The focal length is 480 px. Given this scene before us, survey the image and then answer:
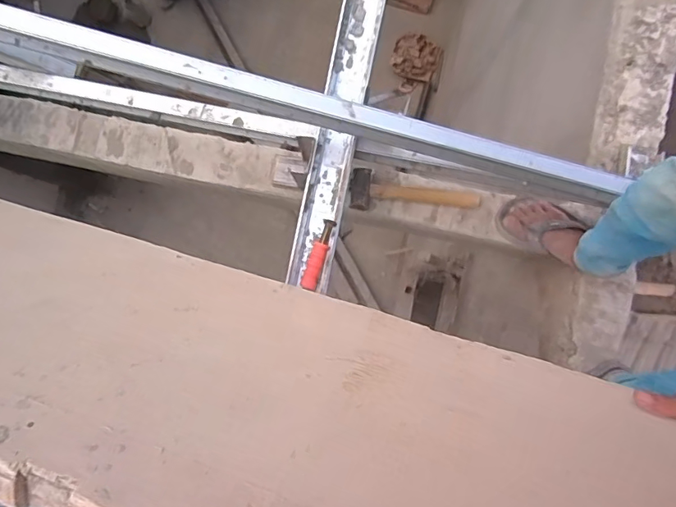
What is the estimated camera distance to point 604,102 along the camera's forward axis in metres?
1.087

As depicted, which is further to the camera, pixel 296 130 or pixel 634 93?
pixel 634 93

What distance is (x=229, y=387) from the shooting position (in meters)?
0.397

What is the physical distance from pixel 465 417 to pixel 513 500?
0.271 ft

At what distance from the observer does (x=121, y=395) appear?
1.192ft

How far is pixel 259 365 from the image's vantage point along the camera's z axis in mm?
434

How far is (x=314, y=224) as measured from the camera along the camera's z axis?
3.041 ft

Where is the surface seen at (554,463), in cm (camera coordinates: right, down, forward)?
(17.3, 16.8, 39.1)

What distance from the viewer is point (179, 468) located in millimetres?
311

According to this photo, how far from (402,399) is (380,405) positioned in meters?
0.024

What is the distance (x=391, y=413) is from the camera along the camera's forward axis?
1.323ft

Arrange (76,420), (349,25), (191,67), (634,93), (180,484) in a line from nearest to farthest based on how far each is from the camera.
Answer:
(180,484) → (76,420) → (191,67) → (349,25) → (634,93)

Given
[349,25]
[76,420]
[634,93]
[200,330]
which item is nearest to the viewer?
[76,420]

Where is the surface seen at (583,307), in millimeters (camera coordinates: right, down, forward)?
(529, 116, 1054)

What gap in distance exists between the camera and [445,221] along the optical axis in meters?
1.086

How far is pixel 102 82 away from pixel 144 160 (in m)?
0.201

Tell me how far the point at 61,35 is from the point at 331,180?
0.495m

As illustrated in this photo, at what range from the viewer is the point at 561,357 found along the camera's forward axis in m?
1.082

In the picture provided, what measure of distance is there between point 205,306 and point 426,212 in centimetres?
69.5

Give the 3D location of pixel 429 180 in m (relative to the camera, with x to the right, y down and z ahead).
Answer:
(0.206, -0.166, 1.091)

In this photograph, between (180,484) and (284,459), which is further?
(284,459)

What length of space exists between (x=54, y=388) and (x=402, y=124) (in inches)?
24.69

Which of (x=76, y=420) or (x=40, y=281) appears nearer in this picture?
(x=76, y=420)
